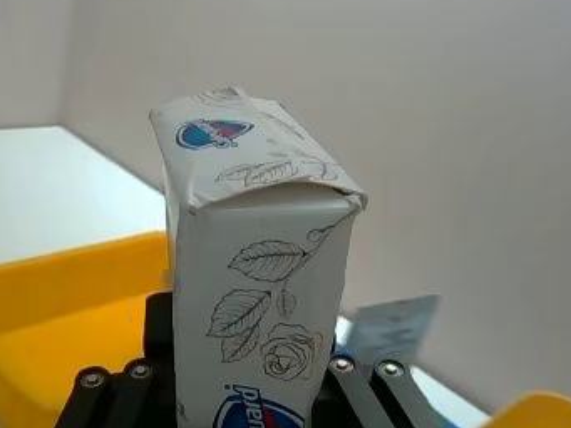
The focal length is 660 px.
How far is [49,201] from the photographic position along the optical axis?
0.813 m

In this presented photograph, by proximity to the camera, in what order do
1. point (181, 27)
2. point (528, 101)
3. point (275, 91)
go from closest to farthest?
point (528, 101) → point (275, 91) → point (181, 27)

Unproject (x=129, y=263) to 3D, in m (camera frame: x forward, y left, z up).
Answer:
(0.633, 0.153, -0.049)

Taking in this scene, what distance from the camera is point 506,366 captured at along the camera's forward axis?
25.08 inches

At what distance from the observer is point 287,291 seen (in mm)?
128

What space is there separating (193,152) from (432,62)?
0.542 metres

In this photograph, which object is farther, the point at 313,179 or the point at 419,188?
the point at 419,188

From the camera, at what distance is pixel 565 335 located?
597 millimetres

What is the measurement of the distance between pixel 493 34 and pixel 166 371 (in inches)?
20.71

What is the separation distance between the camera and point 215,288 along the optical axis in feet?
0.412

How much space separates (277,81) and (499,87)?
0.856ft

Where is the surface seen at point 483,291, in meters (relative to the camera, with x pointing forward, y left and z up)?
(0.640, -0.185, -0.074)

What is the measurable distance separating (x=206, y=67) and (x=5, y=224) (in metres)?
0.316

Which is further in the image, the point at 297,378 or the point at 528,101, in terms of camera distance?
the point at 528,101

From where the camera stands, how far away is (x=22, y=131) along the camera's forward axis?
3.277 ft

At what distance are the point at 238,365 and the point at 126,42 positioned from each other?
0.878 metres

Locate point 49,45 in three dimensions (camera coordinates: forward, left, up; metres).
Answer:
(1.009, 0.371, 0.265)

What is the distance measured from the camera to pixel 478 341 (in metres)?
0.652

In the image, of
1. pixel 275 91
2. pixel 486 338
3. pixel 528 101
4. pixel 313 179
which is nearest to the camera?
pixel 313 179

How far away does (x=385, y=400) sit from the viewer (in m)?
0.153

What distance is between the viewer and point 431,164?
2.149 ft

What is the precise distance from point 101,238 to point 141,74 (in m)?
0.286

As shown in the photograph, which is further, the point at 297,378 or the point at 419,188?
the point at 419,188
